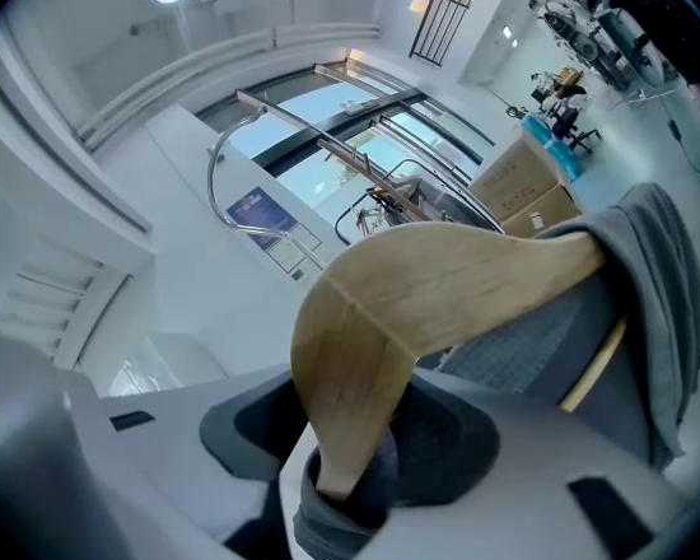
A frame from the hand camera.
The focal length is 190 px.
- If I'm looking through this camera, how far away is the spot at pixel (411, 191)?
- 122.2 cm, roughly.
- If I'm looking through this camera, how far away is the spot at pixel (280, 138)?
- 186.9 cm, roughly.
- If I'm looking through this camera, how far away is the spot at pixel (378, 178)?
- 74.8 cm, roughly.
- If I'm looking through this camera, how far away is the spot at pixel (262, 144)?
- 181.7 cm, roughly.
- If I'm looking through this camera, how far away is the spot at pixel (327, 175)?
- 182.0 cm, roughly.
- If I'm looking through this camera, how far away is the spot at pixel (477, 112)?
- 228.9 cm, roughly.
